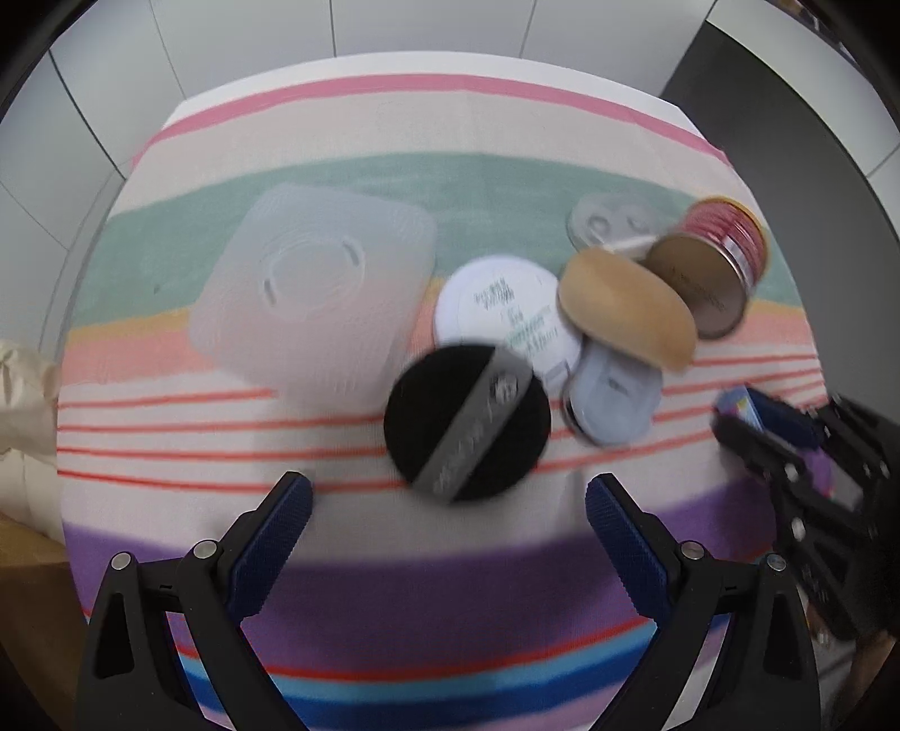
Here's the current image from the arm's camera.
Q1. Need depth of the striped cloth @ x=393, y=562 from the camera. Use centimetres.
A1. 11.1cm

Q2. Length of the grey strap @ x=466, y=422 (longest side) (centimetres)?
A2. 5.3cm

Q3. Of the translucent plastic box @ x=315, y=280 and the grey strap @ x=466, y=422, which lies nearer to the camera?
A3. the grey strap

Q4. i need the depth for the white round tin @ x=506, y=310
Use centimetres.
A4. 12.1cm

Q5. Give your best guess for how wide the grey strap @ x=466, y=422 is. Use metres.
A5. 0.014m

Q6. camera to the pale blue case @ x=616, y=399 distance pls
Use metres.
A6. 0.120m

